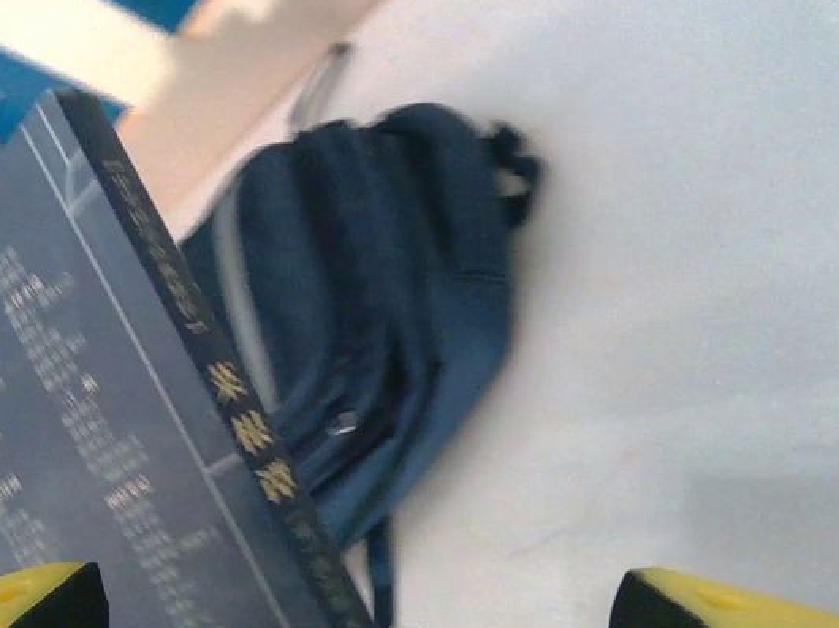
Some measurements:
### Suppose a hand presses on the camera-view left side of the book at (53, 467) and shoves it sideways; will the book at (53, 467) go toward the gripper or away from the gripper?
toward the gripper

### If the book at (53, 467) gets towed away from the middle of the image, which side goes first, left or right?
left

